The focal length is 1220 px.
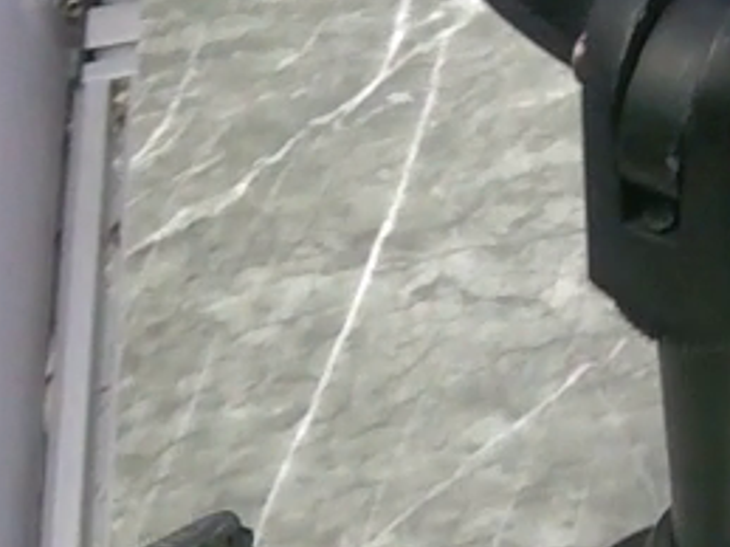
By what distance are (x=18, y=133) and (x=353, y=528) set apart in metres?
0.227

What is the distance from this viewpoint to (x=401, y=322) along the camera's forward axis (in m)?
0.422

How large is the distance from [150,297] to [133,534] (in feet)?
0.289

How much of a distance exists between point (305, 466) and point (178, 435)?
4.6 cm

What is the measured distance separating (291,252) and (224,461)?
80 millimetres

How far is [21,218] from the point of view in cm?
50.7

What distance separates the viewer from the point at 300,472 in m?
0.404

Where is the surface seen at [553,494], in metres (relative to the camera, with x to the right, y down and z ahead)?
(0.059, 0.069, 0.374)

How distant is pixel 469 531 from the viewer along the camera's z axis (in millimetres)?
376

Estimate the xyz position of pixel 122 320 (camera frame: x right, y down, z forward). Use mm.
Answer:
(-81, 18, 455)

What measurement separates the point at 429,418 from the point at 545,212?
8.5 centimetres

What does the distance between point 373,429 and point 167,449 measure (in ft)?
0.227

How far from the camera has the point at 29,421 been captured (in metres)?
0.475

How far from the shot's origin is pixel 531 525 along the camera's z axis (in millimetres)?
371

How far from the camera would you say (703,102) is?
9.9 centimetres

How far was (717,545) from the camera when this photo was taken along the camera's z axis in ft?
0.638

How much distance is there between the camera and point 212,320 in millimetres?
444

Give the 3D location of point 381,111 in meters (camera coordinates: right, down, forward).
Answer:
(0.009, -0.059, 0.471)
